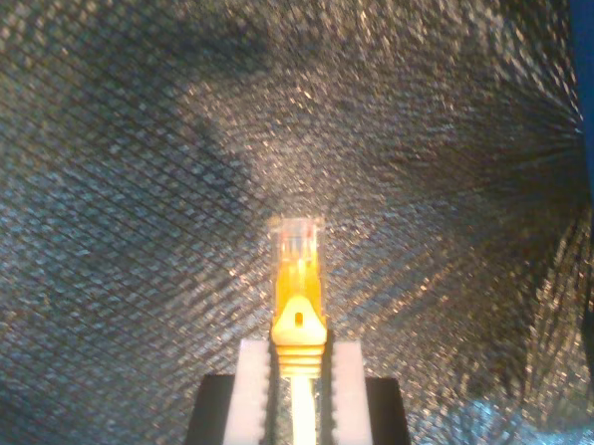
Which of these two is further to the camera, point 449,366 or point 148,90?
point 449,366

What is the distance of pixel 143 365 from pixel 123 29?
228 mm

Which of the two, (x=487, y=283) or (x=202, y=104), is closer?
(x=202, y=104)

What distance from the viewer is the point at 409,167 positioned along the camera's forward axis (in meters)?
0.440

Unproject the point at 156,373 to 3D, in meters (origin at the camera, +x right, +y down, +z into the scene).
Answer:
(-0.097, 0.105, 0.425)

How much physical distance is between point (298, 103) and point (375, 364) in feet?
0.804

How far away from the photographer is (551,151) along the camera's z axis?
45.4 cm

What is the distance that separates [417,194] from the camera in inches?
17.38

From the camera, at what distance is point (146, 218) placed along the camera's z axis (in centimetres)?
42.1

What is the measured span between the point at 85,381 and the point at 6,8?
25.1cm

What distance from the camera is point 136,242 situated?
42.1cm

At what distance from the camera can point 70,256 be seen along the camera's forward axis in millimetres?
416

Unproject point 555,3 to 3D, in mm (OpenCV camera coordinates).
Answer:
(189, -161, 445)

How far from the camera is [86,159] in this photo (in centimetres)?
41.3

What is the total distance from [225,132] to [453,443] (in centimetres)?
27.7

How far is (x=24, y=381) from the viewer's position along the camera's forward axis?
0.416 m
